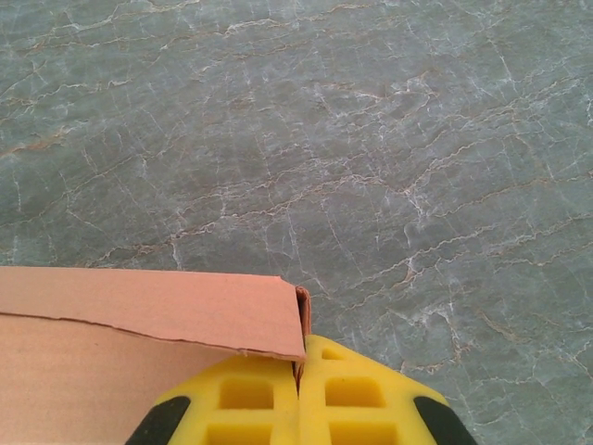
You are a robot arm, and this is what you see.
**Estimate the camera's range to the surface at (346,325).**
20 centimetres

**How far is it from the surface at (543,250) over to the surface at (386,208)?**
9 centimetres

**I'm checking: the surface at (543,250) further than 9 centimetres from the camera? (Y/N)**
Y

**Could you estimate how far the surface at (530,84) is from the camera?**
25 centimetres

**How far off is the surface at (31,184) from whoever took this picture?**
23 centimetres

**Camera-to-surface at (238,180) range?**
23 centimetres

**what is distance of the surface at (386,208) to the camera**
22 centimetres

